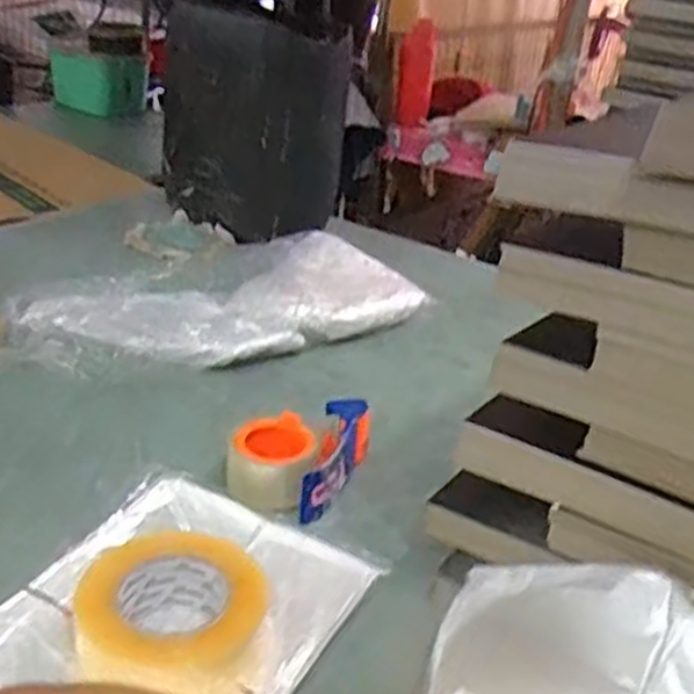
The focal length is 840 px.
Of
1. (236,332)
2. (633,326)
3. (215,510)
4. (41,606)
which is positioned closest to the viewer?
(633,326)

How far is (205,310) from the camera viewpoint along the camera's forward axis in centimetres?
112.8

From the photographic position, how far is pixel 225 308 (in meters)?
1.127

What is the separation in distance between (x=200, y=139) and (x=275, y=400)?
0.695 meters

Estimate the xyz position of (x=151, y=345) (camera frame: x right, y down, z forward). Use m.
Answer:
(-0.230, -0.002, 0.991)

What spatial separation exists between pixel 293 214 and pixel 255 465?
76.7 centimetres

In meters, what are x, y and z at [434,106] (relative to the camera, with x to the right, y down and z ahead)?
(0.284, -0.780, 2.712)

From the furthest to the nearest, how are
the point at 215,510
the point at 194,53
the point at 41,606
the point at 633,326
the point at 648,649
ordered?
1. the point at 194,53
2. the point at 215,510
3. the point at 41,606
4. the point at 633,326
5. the point at 648,649

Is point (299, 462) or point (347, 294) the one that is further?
point (347, 294)

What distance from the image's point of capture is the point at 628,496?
595mm

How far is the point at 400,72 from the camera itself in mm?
2673

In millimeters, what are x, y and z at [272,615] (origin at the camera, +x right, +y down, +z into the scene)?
(-58, 206, 656)

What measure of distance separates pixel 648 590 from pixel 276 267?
0.831 metres

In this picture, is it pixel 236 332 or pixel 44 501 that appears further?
pixel 236 332

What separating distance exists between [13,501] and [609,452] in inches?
21.48

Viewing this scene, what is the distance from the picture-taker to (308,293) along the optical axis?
115.8 cm

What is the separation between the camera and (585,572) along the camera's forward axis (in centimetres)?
56.5

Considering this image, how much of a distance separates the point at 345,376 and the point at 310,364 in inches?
1.91

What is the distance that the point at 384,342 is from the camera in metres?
1.140

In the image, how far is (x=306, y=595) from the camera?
0.681m

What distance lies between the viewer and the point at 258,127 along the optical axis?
4.812 ft

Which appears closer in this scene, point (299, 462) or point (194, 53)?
point (299, 462)

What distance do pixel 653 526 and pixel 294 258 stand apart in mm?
798
